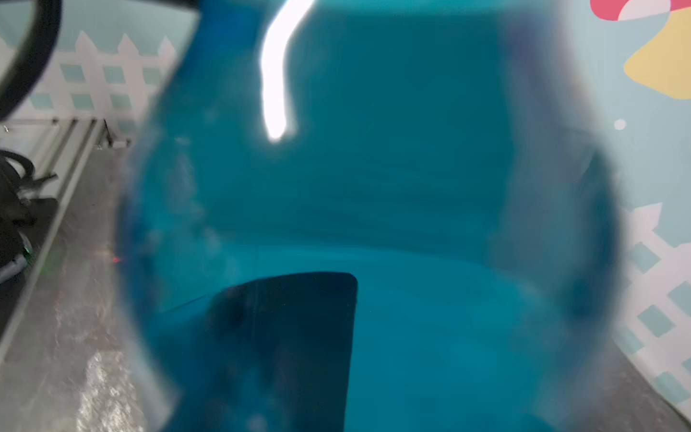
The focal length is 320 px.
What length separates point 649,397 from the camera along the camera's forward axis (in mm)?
425

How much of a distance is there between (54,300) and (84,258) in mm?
55

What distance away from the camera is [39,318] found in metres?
0.345

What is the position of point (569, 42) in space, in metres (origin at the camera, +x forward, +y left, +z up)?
(0.509, -0.362, 0.263)

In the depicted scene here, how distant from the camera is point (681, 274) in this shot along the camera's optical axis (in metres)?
0.429

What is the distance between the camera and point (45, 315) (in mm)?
348

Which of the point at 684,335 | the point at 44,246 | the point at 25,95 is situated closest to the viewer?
the point at 25,95

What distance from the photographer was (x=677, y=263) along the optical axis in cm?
43.0

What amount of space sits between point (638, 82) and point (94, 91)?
0.851 metres

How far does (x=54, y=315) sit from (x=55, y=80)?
15.37 inches

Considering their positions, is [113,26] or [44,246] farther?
[113,26]

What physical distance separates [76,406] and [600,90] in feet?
2.421

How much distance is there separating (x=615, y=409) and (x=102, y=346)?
576mm

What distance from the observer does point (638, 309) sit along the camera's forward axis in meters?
0.477

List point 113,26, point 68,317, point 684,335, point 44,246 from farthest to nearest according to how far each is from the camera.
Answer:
point 113,26 > point 684,335 > point 44,246 > point 68,317

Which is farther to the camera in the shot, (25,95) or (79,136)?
(79,136)

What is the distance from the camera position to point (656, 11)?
1.338 feet

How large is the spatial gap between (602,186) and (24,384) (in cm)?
74.6

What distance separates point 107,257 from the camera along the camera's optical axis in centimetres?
40.7

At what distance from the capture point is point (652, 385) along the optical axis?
472 millimetres

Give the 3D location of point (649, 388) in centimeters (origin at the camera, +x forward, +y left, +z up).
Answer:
(43.3, -37.8, -19.8)

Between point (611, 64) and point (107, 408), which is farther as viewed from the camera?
point (611, 64)

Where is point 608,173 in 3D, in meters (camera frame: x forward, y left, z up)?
(0.498, -0.399, 0.062)
